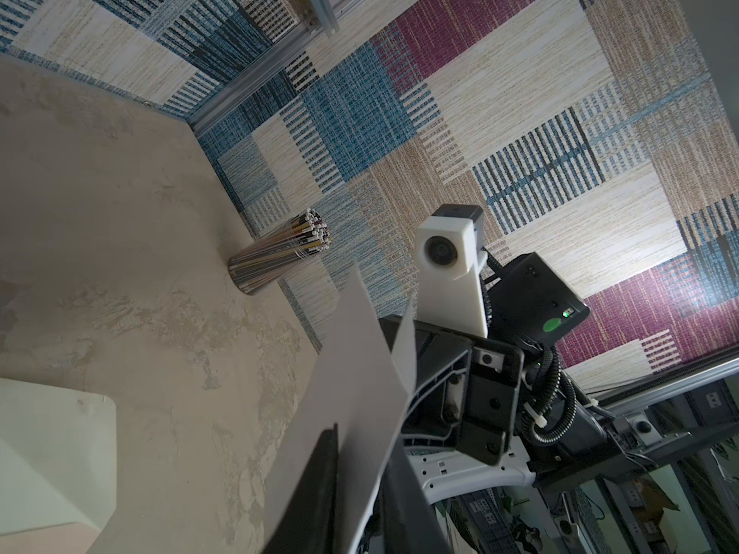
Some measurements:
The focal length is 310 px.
depth of the spot at pixel x=306, y=512 (cm) = 6.4
sensor-to-spot at pixel x=469, y=85 distance (cm) = 64.8
the spot at pixel x=215, y=244 depth value (cm) = 57.5
the spot at pixel x=101, y=510 vs the spot at pixel x=247, y=221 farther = spot at pixel x=247, y=221
measured depth of the spot at pixel x=278, y=93 (cm) = 70.3
depth of the spot at pixel x=187, y=66 (cm) = 57.9
the spot at pixel x=469, y=85–the spot at pixel x=187, y=66 distance (cm) = 56.8
